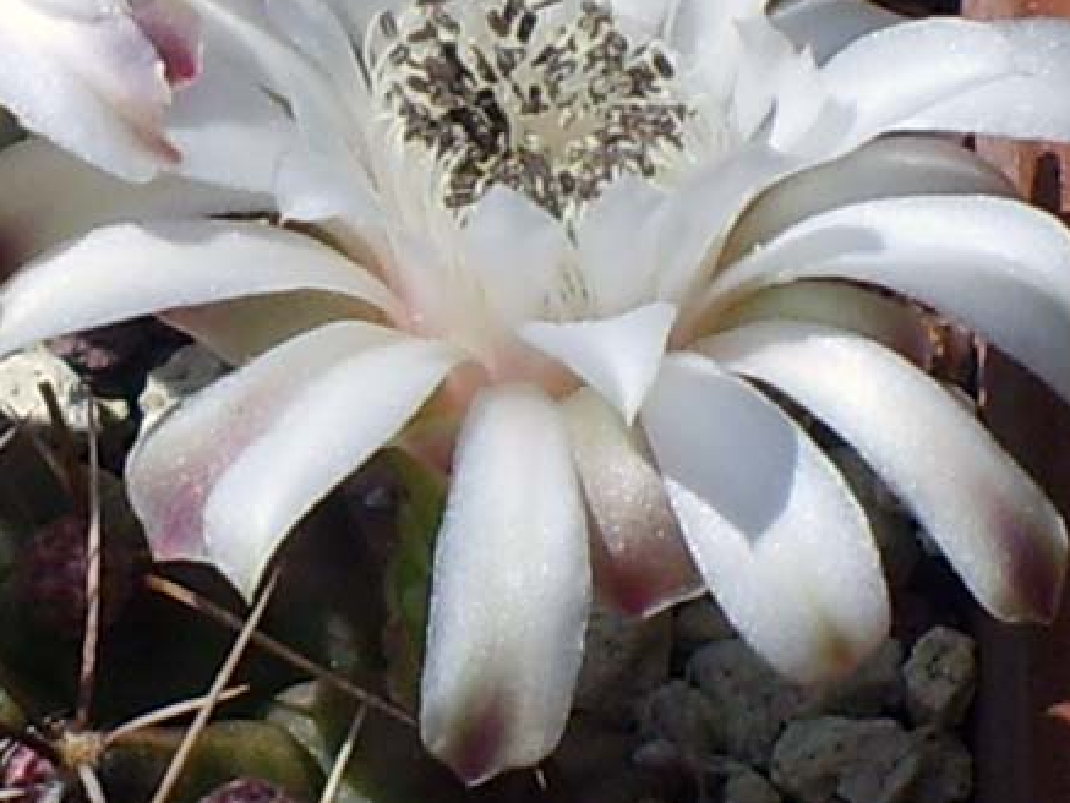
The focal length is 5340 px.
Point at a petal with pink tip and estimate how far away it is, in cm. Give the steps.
Position in the image: (505, 591)
Edge pixels: (486, 777), (525, 390)
Size in the image = √((525 − 486)² + (777 − 390)²) = 389 px
Physical size ≈ 1.6 cm
Depth = focal length × physical size ÷ size in the image = 5340 × 1.6 ÷ 389 = 22.0 cm
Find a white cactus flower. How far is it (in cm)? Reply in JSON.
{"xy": [586, 233], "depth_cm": 22.8}
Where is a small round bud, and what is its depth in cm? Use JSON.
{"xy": [69, 576], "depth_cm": 24.7}
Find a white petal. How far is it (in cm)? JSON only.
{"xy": [157, 280], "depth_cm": 22.5}
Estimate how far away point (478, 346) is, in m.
0.230
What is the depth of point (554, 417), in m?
0.224
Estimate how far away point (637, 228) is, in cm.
22.7
